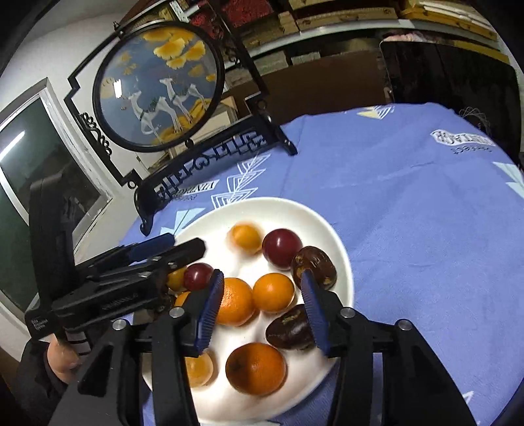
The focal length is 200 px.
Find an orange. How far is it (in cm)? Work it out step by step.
Position in the image: (273, 292)
Endpoints: (252, 293), (295, 293)
Size in the image = 295 − 252 = 43 px
True size ≈ 3.6 cm
Depth = focal length × true size ÷ size in the image = 200 × 3.6 ÷ 43 = 16.7 cm
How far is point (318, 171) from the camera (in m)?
0.313
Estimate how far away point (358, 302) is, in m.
0.154
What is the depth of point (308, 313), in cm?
9.8
